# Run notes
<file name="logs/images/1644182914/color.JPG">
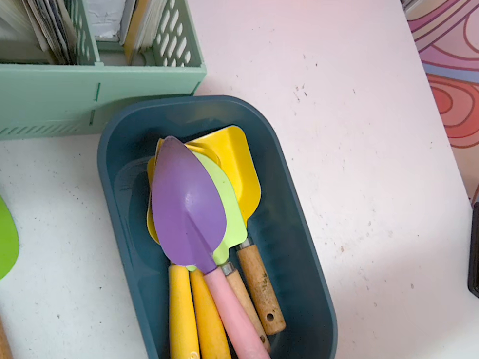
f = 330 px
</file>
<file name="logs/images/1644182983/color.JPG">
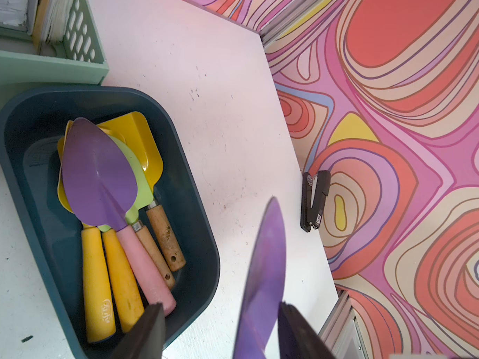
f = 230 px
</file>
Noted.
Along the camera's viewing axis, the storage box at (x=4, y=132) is 160mm out.
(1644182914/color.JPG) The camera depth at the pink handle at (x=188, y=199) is 259mm.
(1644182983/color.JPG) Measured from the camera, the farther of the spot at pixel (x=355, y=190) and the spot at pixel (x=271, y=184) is the spot at pixel (x=355, y=190).
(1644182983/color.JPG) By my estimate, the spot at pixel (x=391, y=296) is 620mm from the camera.
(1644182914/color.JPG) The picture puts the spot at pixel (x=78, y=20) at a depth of 249mm.
